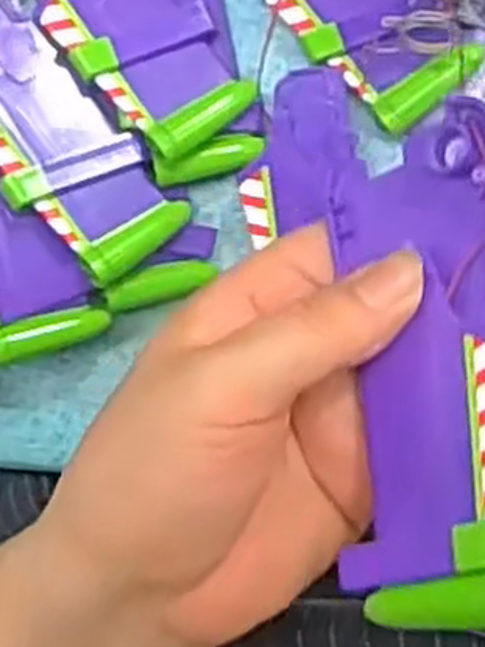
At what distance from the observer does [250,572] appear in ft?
0.892

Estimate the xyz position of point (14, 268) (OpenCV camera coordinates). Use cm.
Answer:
(-7.0, -1.7, 33.6)

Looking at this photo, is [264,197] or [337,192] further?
[264,197]

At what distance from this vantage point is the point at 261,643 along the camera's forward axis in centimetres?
40.3

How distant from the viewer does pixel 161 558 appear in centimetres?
25.4

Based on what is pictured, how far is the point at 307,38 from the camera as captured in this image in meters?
0.338

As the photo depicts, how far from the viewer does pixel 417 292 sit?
0.875 ft

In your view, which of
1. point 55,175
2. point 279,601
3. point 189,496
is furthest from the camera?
point 55,175

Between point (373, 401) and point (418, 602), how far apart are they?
4.9 centimetres

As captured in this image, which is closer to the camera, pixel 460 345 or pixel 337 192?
pixel 460 345

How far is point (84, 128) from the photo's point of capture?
0.337 meters

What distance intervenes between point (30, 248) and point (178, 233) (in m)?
0.046

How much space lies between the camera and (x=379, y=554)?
0.859 feet

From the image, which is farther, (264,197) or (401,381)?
(264,197)

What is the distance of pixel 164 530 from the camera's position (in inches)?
9.92

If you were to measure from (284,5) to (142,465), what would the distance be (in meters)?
0.162

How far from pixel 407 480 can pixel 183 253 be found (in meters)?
0.120

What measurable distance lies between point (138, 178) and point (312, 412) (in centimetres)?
10.2

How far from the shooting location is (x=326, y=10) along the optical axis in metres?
0.337

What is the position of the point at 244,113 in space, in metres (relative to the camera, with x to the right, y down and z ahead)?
(0.000, -0.066, 0.341)

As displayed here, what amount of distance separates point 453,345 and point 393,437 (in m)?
0.027

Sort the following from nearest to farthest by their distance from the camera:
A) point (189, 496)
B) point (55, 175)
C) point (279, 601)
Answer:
point (189, 496), point (279, 601), point (55, 175)

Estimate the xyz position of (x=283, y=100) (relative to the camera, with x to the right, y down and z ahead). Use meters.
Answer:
(0.012, -0.069, 0.336)
